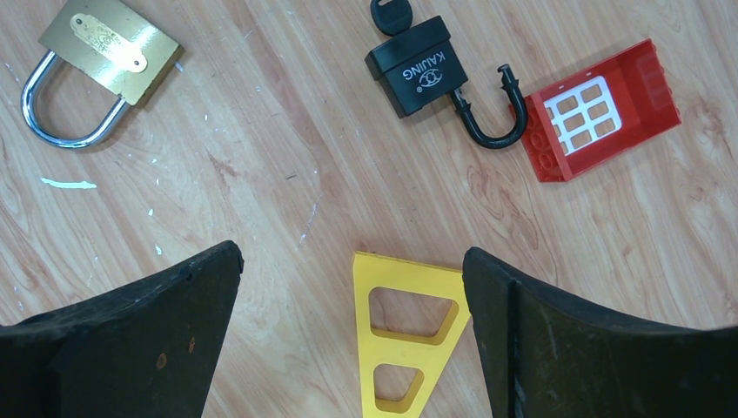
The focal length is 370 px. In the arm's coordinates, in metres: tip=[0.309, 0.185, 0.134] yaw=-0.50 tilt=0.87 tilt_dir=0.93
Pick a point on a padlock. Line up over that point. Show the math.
Padlock: pixel (98, 37)
Spot straight below the gripper: (332, 229)
Error right in the image ≈ -0.144 m
Error up in the image ≈ 0.123 m
Image right, in the arm's axes = (cos(yaw), sin(yaw)) = (cos(-0.50), sin(-0.50)) = (0.878, -0.479)
Image up, in the arm's axes = (-sin(yaw), cos(yaw)) = (0.479, 0.878)
Move = error right · image right + error up · image up = -0.144 · (0.878, -0.479) + 0.123 · (0.479, 0.878) = (-0.068, 0.177) m
Goal = tip + move = (0.309, 0.185) + (-0.068, 0.177) = (0.241, 0.362) m
Distance to move = √((-0.068)² + 0.177²) = 0.190 m
Already lined up (within 0.02 m)? 0.190 ≥ 0.02, so no
